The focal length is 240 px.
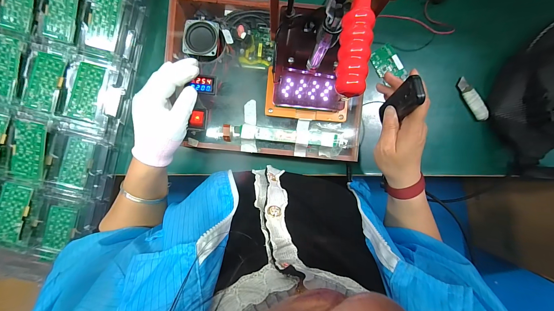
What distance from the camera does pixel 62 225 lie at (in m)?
0.41

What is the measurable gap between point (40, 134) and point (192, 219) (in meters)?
0.35

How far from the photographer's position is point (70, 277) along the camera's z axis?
21.9cm

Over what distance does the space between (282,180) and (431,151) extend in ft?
1.09

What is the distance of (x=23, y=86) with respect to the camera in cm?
38.9

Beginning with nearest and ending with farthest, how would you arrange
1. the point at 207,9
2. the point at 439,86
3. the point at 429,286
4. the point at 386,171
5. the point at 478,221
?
the point at 429,286
the point at 386,171
the point at 207,9
the point at 439,86
the point at 478,221

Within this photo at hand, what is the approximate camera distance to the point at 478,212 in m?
1.17

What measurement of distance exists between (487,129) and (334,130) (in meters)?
0.32

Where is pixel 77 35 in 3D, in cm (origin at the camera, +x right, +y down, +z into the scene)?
(-33.4, -20.0, 39.5)

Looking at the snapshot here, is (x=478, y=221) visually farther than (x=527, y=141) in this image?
Yes

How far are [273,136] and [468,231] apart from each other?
145.7 cm

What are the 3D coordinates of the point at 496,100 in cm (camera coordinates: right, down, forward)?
(40.3, -10.2, 43.4)

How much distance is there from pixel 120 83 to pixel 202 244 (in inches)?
14.01

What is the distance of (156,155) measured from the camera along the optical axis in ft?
1.04

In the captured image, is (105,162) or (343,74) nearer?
(343,74)

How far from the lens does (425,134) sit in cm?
30.0

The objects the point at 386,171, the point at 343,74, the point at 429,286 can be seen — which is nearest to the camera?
the point at 343,74

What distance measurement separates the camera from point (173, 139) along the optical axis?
31.2cm

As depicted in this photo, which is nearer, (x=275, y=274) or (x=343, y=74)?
(x=343, y=74)

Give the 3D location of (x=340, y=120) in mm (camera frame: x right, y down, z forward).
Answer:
(96, -53, 357)

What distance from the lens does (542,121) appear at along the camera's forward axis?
0.38 m

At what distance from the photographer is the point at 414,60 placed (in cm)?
45.2
